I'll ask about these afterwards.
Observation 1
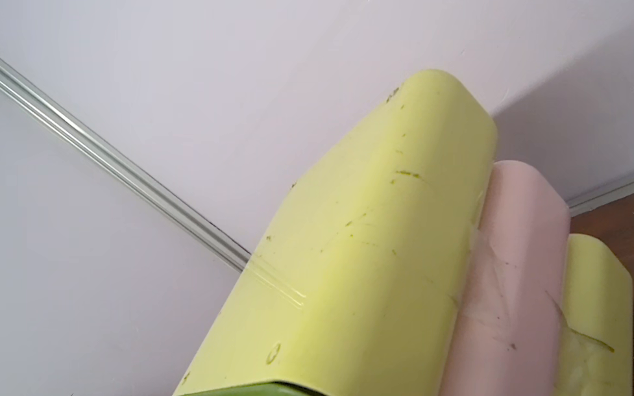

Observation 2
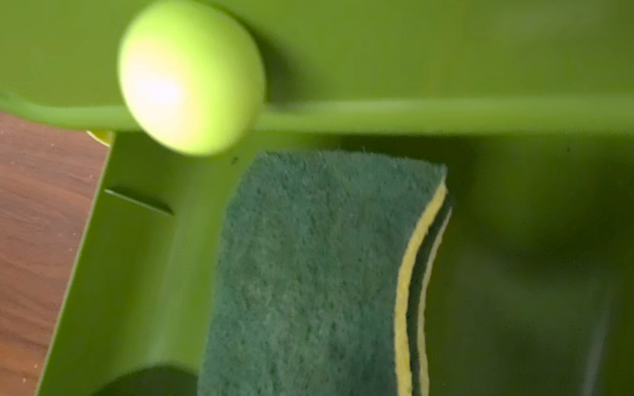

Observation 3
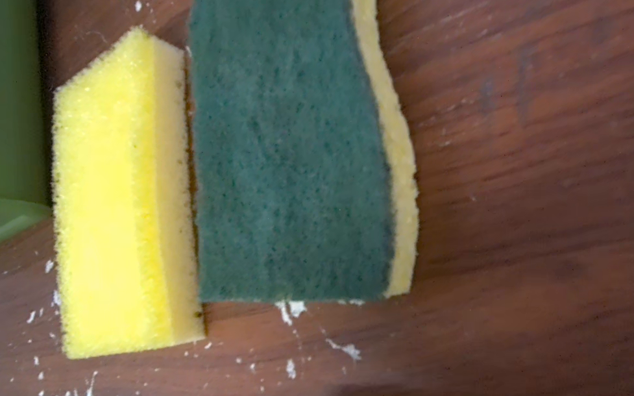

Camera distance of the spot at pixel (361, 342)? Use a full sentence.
The image puts the spot at pixel (361, 342) at a depth of 13.5cm.
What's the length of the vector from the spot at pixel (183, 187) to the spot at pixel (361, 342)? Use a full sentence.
In the real scene, the spot at pixel (183, 187) and the spot at pixel (361, 342) are separated by 9.8cm, point to point.
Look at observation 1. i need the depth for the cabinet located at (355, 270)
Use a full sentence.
From the lens, the cabinet located at (355, 270) is about 18.9cm away.
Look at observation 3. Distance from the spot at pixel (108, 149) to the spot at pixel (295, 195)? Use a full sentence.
The distance of the spot at pixel (295, 195) from the spot at pixel (108, 149) is about 10.6cm.
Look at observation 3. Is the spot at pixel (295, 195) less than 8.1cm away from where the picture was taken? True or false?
False.
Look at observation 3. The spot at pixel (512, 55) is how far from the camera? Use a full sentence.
The z-distance from the camera to the spot at pixel (512, 55) is 12.3cm.
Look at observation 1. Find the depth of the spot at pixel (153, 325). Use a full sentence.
The z-distance from the camera to the spot at pixel (153, 325) is 72.5cm.
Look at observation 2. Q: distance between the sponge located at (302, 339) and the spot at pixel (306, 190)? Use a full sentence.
The segment joining the sponge located at (302, 339) and the spot at pixel (306, 190) has a length of 4.5cm.
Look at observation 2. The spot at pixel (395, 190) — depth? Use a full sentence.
The spot at pixel (395, 190) has a depth from the camera of 13.4cm.
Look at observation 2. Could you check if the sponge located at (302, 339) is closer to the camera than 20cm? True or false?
True.
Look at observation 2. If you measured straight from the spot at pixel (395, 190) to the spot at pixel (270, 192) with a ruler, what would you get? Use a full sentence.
In the real scene, the spot at pixel (395, 190) and the spot at pixel (270, 192) are separated by 4.3cm, point to point.
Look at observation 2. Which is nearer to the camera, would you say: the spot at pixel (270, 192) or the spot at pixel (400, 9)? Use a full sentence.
The nearer to the camera, of the spot at pixel (270, 192) and the spot at pixel (400, 9), is the spot at pixel (400, 9).
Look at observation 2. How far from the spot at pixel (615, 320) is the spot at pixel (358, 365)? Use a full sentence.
A straight line from the spot at pixel (358, 365) to the spot at pixel (615, 320) would be 8.6cm long.
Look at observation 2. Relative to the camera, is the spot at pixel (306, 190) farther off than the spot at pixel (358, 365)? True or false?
True.
